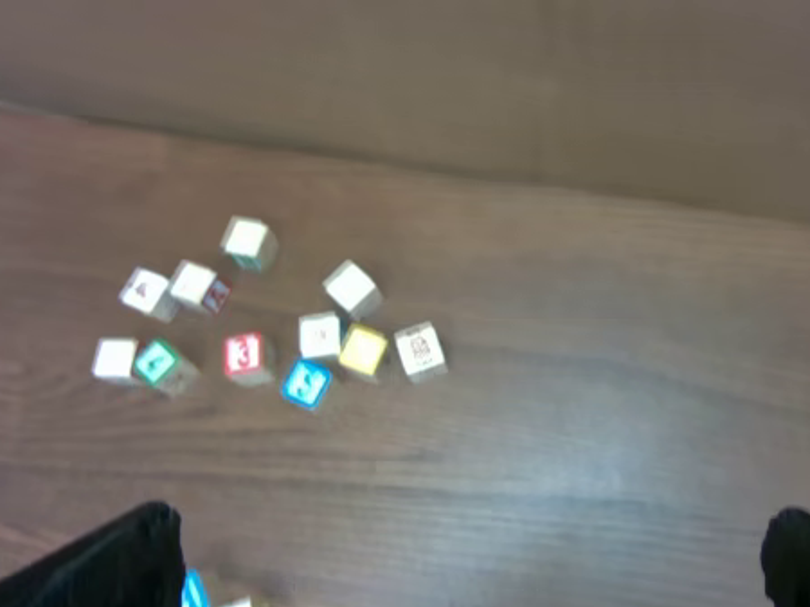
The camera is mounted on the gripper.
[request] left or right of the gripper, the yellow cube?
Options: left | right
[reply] left
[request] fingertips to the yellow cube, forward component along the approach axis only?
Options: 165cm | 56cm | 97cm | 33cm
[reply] 33cm
